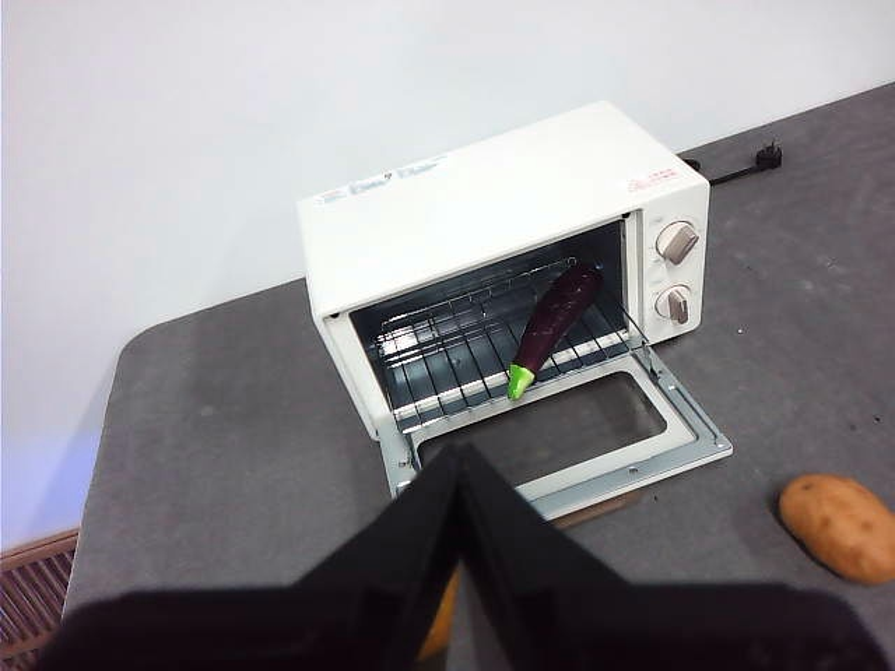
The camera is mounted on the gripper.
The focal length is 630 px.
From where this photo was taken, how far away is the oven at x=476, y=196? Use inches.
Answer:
23.8 in or so.
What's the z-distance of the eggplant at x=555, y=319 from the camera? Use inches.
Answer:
It's 23.6 in away.
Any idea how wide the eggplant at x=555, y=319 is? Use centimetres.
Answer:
Maybe 3.6 cm.
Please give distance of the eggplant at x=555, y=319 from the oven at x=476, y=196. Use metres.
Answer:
I'd say 0.140 m.
